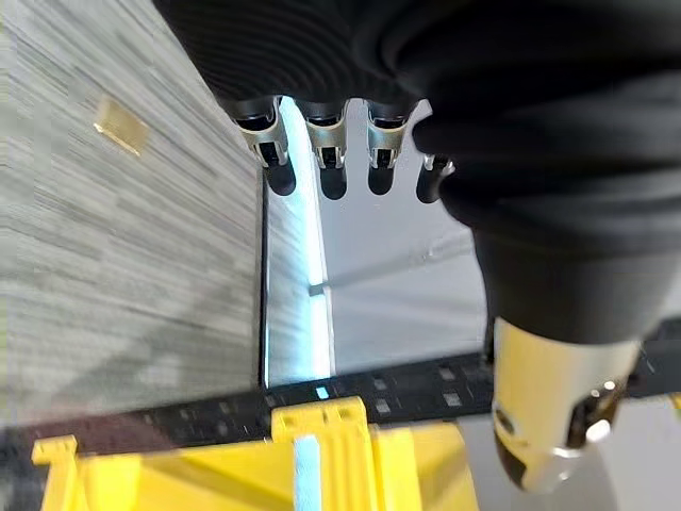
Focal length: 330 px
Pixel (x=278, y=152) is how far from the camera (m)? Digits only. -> 0.150
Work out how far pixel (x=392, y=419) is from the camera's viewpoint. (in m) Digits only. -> 0.260
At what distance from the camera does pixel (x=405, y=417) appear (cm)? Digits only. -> 25.7
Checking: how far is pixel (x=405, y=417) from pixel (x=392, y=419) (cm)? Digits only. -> 1.1
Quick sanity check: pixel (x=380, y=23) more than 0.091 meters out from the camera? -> No
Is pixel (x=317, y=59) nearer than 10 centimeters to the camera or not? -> Yes
